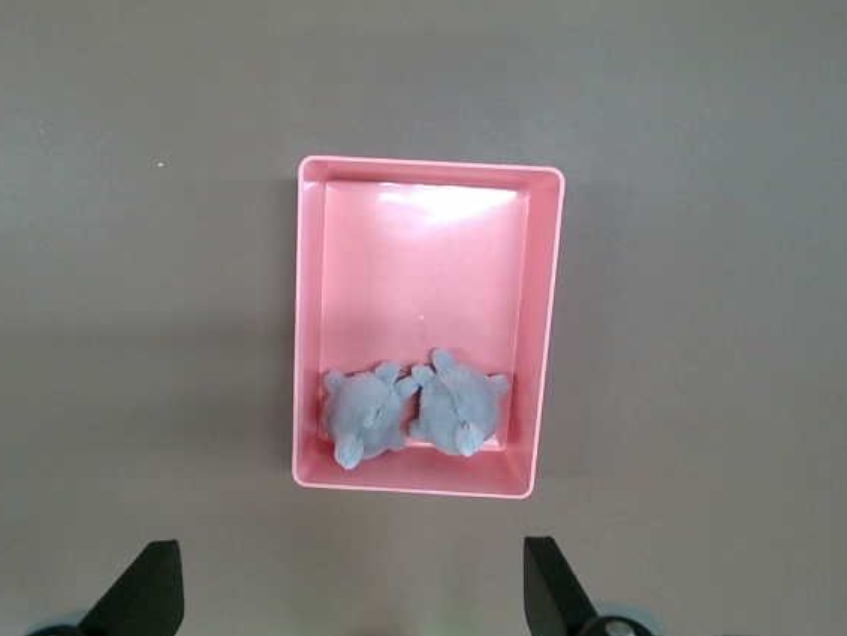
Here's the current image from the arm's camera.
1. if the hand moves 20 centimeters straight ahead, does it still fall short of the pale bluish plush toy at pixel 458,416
yes
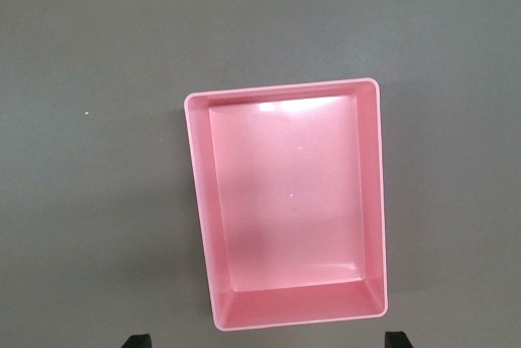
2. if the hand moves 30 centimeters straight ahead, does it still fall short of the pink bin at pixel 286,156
yes
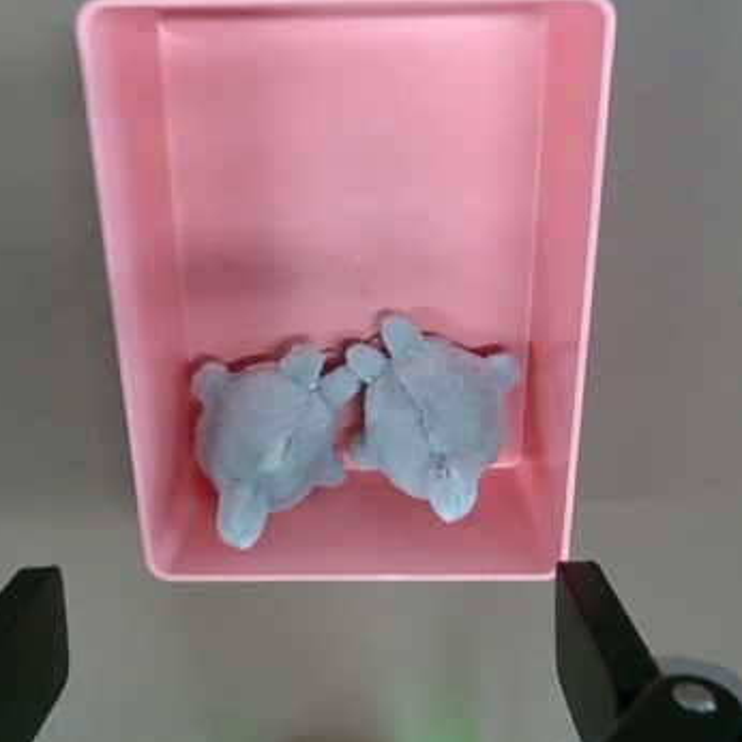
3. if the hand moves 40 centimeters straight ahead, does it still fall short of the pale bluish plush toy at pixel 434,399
no
